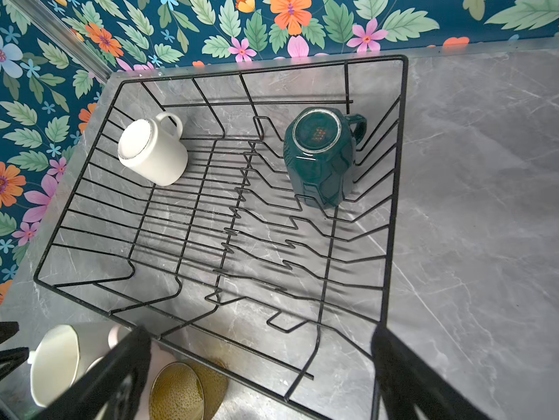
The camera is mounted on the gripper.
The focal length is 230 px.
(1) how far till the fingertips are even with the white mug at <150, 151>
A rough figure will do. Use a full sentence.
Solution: To be level with the white mug at <150, 151>, the gripper must still advance 11 inches.
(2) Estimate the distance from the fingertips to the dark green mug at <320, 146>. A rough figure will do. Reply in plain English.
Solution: Straight-line range from the fingertips to the dark green mug at <320, 146>: 7 inches.
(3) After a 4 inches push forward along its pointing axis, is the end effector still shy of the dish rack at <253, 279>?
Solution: yes
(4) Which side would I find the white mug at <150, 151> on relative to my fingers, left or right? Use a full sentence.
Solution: With the gripper as reference, the white mug at <150, 151> sits to the left.
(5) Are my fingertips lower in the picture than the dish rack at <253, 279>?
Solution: Yes.
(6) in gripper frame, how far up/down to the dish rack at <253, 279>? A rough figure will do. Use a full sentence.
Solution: The TCP, moving up or down in the tool frame to center on the dish rack at <253, 279>, needs to go 6 inches down.
